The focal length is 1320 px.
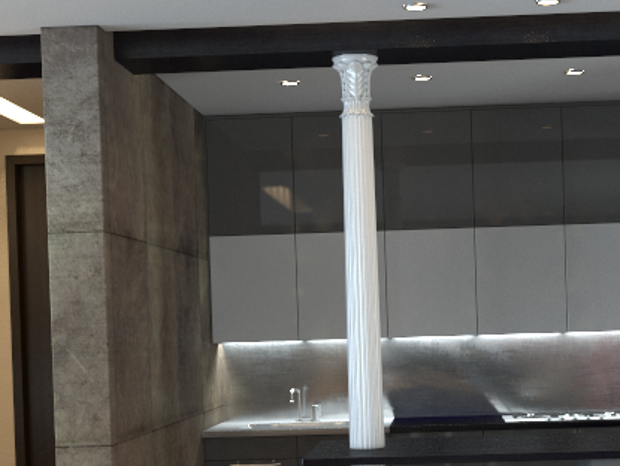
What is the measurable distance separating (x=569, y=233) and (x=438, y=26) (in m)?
2.68

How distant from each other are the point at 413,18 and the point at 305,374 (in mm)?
3535

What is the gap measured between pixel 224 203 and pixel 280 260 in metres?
0.53

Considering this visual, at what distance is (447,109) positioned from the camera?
8884 mm

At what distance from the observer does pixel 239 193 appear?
8.99 metres

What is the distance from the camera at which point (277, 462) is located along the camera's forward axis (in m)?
8.43

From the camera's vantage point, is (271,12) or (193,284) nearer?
(271,12)

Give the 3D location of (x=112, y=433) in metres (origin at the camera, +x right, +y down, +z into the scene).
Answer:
(-0.93, 0.95, 6.27)

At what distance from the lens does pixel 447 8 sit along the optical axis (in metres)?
6.17

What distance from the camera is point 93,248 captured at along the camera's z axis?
6.32 m

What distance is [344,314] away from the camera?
8.86 metres

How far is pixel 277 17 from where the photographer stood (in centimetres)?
629

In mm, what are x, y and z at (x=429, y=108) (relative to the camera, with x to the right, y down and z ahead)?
(804, -831, 8949)

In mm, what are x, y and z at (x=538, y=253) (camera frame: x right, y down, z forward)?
(1520, 133, 8759)

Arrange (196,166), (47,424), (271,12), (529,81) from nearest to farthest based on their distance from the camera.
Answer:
(271,12) → (529,81) → (196,166) → (47,424)

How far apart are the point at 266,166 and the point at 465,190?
1.34m

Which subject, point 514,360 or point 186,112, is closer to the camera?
point 186,112

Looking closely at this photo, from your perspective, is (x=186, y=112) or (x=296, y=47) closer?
(x=296, y=47)

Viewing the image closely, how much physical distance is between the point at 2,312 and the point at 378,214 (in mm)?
2724

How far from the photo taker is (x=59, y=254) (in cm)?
633

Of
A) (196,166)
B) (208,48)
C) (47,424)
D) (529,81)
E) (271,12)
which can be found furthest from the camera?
(47,424)

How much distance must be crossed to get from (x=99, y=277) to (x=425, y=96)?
117 inches

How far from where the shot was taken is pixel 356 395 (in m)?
6.56
